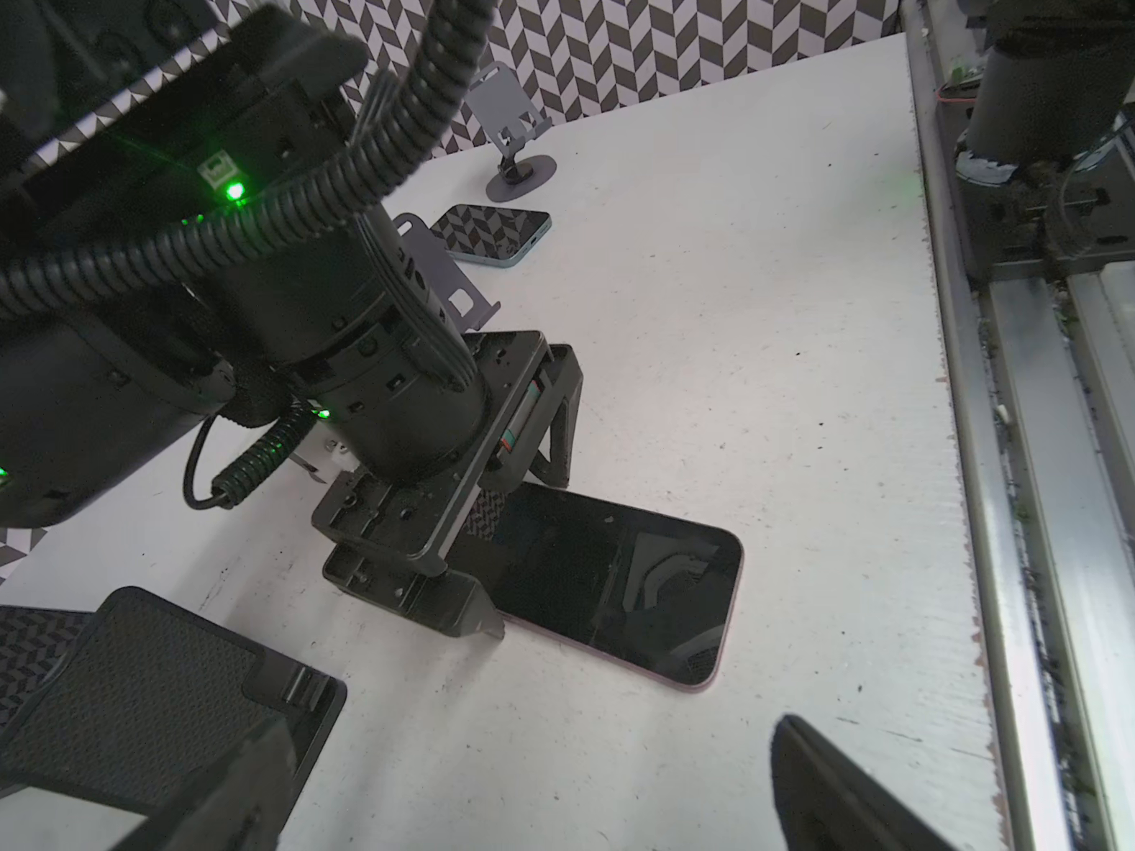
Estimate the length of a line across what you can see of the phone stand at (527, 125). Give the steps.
Physical size ≈ 6.5 cm
Edges: (487, 134), (550, 120)
Apparent size = √((550 − 487)² + (134 − 120)²) = 65 px
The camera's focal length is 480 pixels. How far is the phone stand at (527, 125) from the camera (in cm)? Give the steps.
Depth = focal length × physical size / apparent size = 480 × 6.5 / 65 = 48.0 cm
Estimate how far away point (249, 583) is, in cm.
33.0
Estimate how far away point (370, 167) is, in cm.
9.1
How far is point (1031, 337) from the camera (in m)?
0.24
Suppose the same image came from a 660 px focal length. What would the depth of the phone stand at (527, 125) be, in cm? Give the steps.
Depth = focal length × physical size / apparent size = 660 × 6.5 / 65 = 66.0 cm
